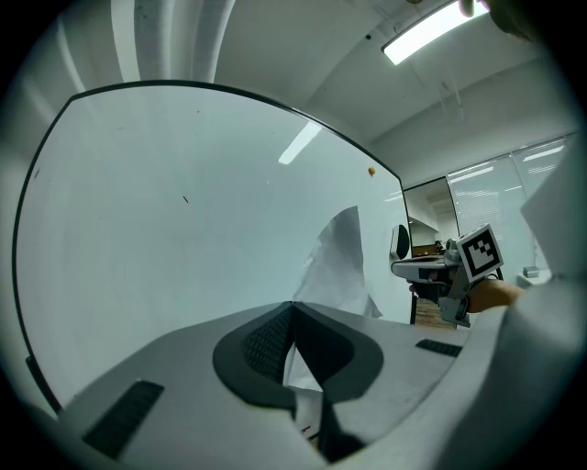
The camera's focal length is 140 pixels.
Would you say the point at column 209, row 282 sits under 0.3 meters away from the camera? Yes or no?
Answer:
yes
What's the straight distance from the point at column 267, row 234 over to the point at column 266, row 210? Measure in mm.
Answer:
Looks like 37 millimeters.
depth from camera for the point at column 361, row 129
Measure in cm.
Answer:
205.9 centimeters.
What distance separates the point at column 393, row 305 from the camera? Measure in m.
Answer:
Looks like 0.383 meters.
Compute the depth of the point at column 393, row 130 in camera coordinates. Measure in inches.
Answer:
The point at column 393, row 130 sits about 77.3 inches away.
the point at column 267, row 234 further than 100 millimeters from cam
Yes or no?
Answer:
yes
